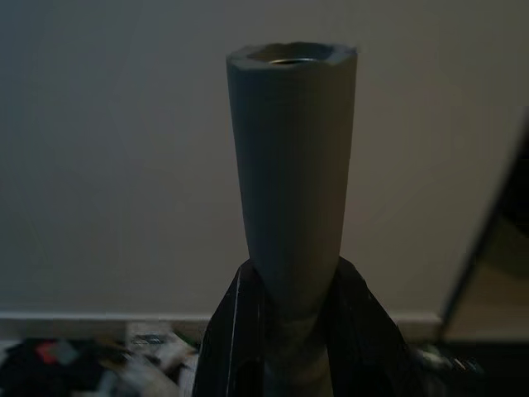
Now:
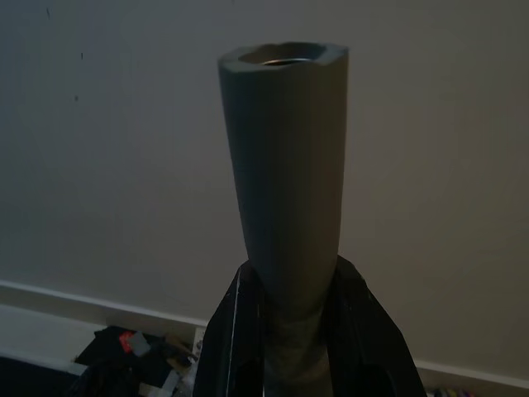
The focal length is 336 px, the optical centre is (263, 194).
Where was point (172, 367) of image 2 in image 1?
[106, 368]
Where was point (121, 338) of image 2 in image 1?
[41, 350]
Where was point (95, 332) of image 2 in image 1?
[7, 350]
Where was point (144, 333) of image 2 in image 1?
[68, 340]
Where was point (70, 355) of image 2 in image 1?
out of view
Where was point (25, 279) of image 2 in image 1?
out of view
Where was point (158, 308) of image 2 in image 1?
[83, 310]
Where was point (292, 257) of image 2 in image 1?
on the gripper
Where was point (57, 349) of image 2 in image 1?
out of view
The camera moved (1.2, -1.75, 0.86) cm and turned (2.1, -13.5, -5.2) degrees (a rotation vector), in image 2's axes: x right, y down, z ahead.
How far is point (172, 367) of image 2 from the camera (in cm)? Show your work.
Same point in image 1: (106, 368)
Lens distortion: small
Corrected for the turn = (106, 368) rotated by (-2.1, 13.5, 5.2) degrees = (178, 358)
Disparity in y = 358 - 367 = -9 px, too small to triangulate
Estimated depth ~ 82.2 cm
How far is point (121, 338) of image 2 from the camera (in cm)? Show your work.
Same point in image 1: (41, 350)
Lens distortion: small
Corrected for the turn = (41, 350) rotated by (-2.1, 13.5, 5.2) degrees = (127, 330)
Disparity in y = 330 - 338 = -8 px, too small to triangulate
Estimated depth ~ 88.2 cm
